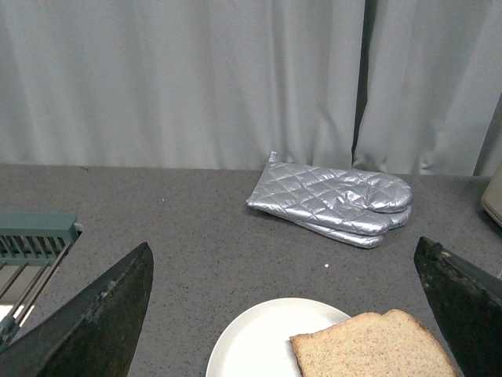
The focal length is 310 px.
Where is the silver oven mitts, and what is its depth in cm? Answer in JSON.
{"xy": [333, 200], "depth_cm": 51.5}
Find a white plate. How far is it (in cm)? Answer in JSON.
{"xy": [260, 338], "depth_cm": 35.3}
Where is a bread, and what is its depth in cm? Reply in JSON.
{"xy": [377, 349], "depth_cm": 31.4}
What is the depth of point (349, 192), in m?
0.531
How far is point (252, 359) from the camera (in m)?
0.336
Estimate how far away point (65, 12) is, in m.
0.508
